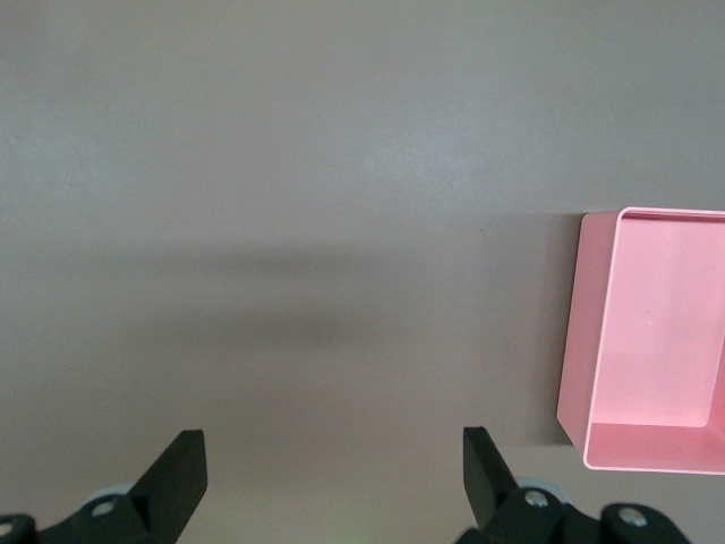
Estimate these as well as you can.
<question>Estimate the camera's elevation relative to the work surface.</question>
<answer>~589 millimetres</answer>
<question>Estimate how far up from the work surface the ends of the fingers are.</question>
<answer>~438 millimetres</answer>
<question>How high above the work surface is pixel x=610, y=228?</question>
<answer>~85 millimetres</answer>
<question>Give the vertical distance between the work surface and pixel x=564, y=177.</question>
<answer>~0 millimetres</answer>
